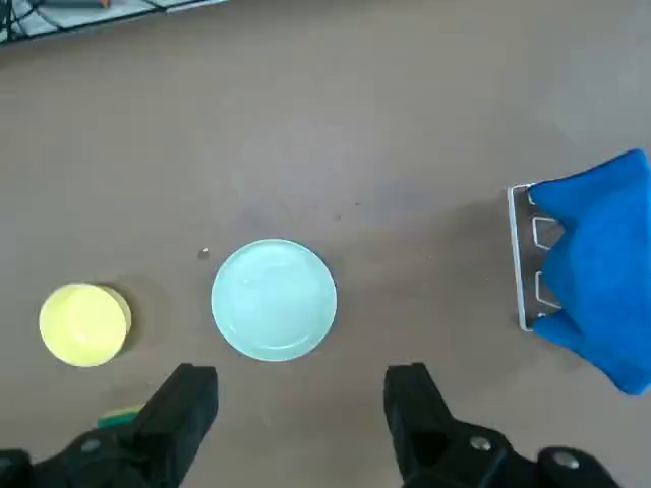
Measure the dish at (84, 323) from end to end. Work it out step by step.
Actual span: about 11.9 cm
Edges: (79, 366), (89, 284)
Span in the image = sqrt((89 - 79)^2 + (366 - 284)^2) = 83 px
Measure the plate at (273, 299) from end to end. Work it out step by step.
Actual span: about 18.5 cm
Edges: (211, 300), (337, 300)
Span in the image = 337 - 211 = 126 px
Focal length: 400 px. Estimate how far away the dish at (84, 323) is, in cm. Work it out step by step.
Distance from the camera = focal length * actual span / span in the image = 400 * 11.9 / 83 = 57.3 cm
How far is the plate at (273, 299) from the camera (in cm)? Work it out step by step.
Distance from the camera = focal length * actual span / span in the image = 400 * 18.5 / 126 = 58.7 cm
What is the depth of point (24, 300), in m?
0.583
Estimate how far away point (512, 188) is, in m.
0.590
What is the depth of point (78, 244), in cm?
57.8
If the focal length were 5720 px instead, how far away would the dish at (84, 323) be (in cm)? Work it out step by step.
Distance from the camera = focal length * actual span / span in the image = 5720 * 11.9 / 83 = 820.1 cm
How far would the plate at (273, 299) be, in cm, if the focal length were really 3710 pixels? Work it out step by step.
Distance from the camera = focal length * actual span / span in the image = 3710 * 18.5 / 126 = 544.7 cm
